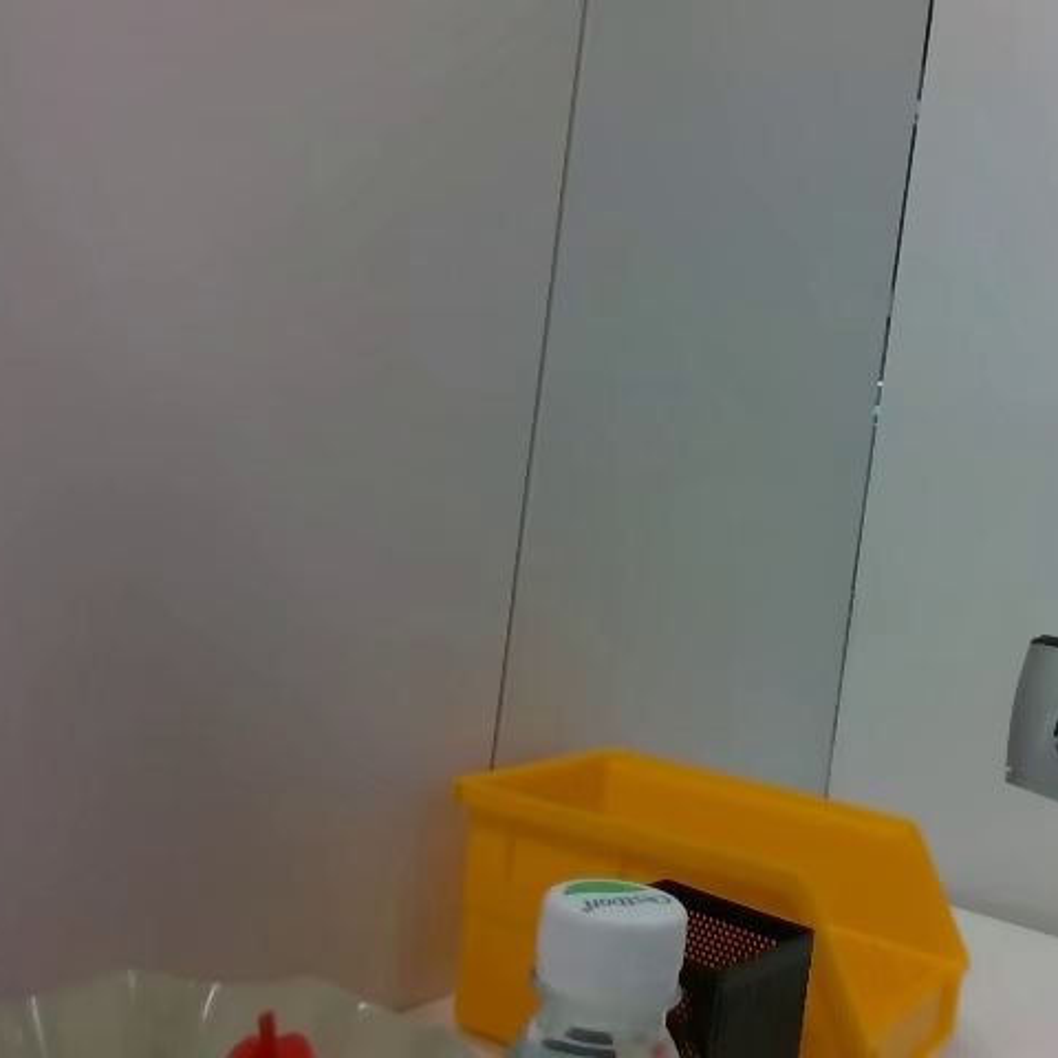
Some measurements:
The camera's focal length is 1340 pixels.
0.01 meters: is the bottle cap at [609, 915] wider than that? Reply YES or NO.
YES
What distance is the bin at [715, 849] from the camera at in meters? Number only.
0.562
Q: distance between the bin at [715, 849] and the bottle cap at [609, 915] in meters? Number only.
0.291
depth from camera for the bottle cap at [609, 915]
(Unit: meters) Number only.
0.278
